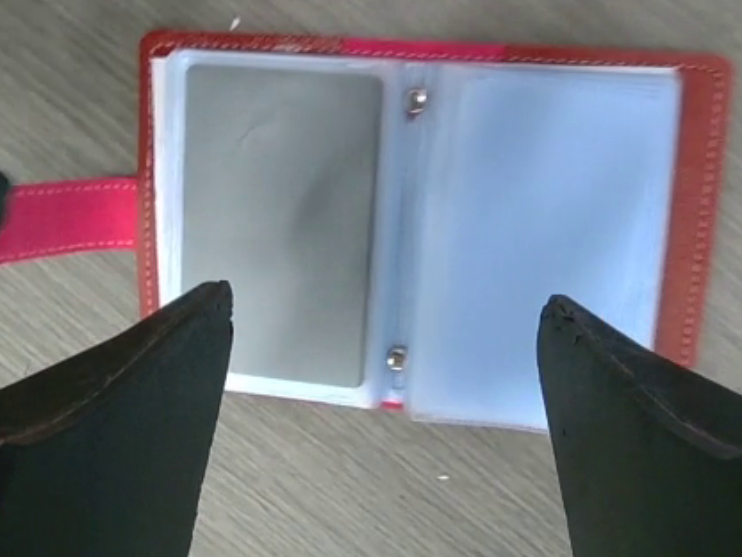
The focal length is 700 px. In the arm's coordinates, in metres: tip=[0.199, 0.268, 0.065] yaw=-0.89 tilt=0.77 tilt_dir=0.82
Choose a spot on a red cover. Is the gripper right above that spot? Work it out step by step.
Red cover: at (56, 218)
Where the gripper would land: (404, 272)
Gap right in the image ~ -0.097 m
Gap up in the image ~ 0.013 m
Image right, in the arm's axes = (cos(yaw), sin(yaw)) = (cos(-0.89), sin(-0.89)) = (0.629, -0.777)
Image up, in the arm's axes = (-sin(yaw), cos(yaw)) = (0.777, 0.629)
Move = gap right * image right + gap up * image up = -0.097 * (0.629, -0.777) + 0.013 * (0.777, 0.629) = (-0.051, 0.084) m
Target = tip + move = (0.199, 0.268) + (-0.051, 0.084) = (0.148, 0.352) m
Length of the move = sqrt((-0.051)**2 + 0.084**2) = 0.098 m
Lined up (within 0.02 m)? 0.098 >= 0.02, so no
